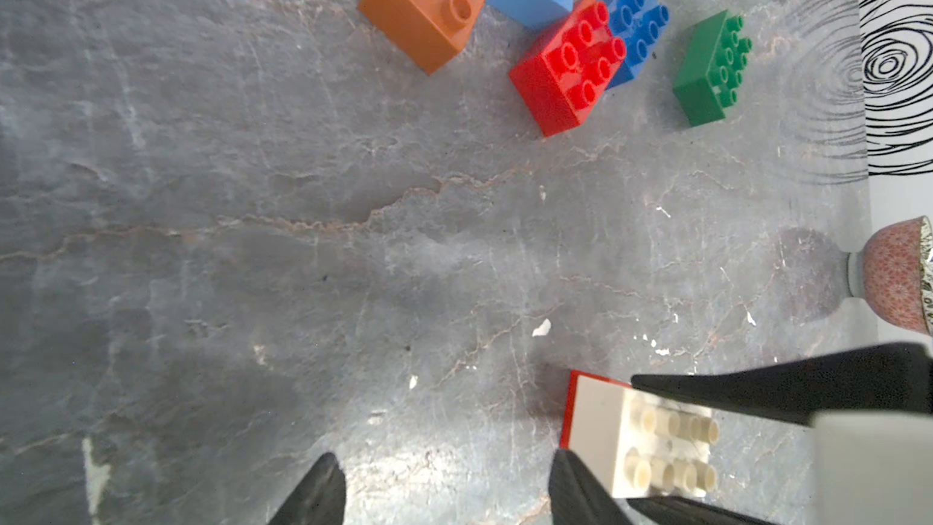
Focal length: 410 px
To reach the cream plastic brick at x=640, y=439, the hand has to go right.
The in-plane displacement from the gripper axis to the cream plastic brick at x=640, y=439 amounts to 6.5 cm right and 2.8 cm down.
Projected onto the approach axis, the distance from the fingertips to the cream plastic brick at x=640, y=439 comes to 2.8 cm.
